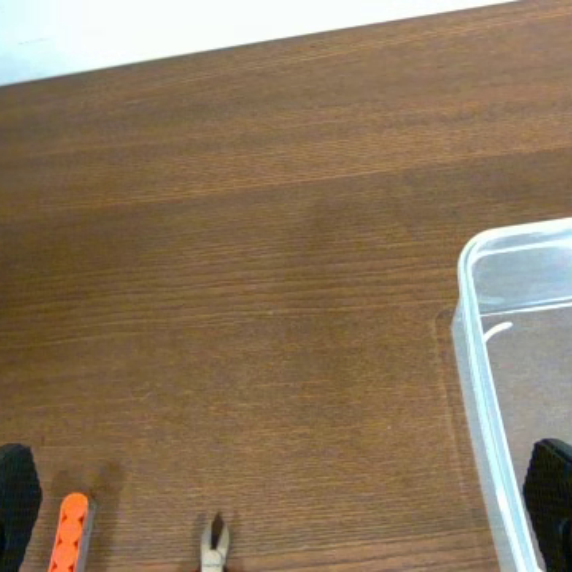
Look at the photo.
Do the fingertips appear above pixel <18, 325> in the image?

No.

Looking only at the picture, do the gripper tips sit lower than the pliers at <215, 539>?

No.

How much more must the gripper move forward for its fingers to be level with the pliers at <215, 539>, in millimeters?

About 135 mm.

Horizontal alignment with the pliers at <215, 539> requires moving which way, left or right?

Going by the photo, left.

